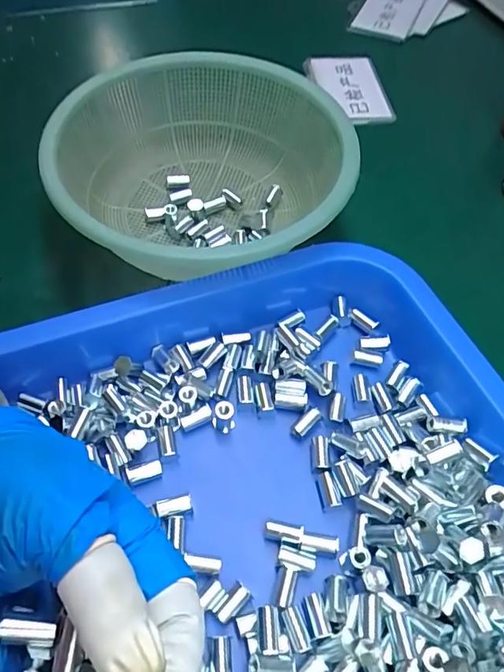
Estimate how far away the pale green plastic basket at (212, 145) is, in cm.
33.7
